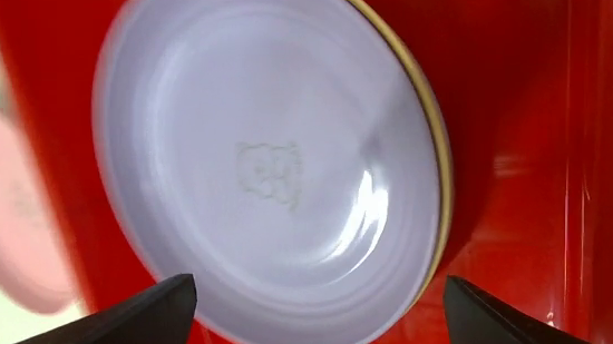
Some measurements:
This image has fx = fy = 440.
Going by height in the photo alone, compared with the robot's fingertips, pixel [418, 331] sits lower.
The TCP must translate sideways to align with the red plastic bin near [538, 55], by 9.2 centimeters right.
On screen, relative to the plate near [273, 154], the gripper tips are lower.
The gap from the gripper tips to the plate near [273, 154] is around 10.4 centimeters.
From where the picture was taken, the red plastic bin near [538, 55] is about 18.4 centimeters away.
